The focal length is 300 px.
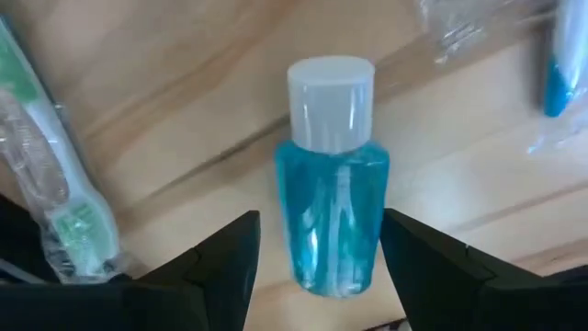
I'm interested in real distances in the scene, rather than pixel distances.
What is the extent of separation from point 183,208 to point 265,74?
2.59 inches

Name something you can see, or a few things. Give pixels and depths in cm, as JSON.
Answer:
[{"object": "wrapped green toothbrush", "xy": [64, 207], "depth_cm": 10.8}, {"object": "little bottle", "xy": [333, 179], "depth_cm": 8.6}]

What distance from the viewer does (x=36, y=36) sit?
3.30 inches

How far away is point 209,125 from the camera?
10.0 centimetres

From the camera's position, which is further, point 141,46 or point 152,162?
point 152,162

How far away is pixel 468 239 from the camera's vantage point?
0.132 m

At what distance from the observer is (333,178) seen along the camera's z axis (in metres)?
0.086

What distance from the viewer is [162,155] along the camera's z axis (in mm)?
107

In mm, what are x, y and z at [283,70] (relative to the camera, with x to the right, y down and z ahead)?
(-4, -29, 89)

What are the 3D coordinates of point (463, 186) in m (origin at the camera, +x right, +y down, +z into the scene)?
(0.065, 0.007, 0.114)

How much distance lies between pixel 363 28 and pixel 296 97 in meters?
0.027

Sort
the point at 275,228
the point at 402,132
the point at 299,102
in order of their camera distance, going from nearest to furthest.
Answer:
the point at 299,102 < the point at 402,132 < the point at 275,228

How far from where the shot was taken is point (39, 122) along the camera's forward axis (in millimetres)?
93

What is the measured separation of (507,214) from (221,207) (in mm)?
118

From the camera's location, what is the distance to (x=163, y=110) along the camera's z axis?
97 mm

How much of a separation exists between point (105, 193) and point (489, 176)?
149mm

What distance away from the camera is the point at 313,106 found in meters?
0.078

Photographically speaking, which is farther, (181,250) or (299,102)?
(181,250)
